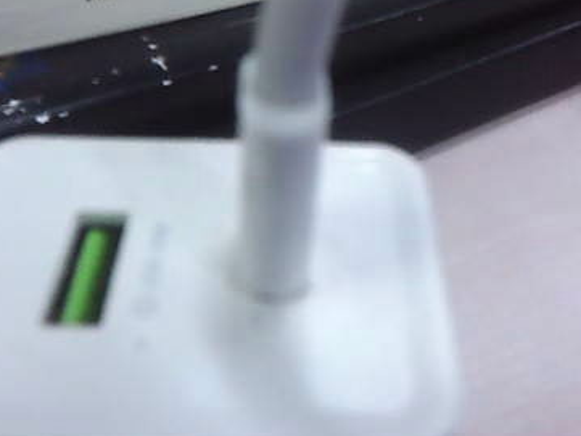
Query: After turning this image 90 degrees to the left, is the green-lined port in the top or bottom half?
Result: bottom
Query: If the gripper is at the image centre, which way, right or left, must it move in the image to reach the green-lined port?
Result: left
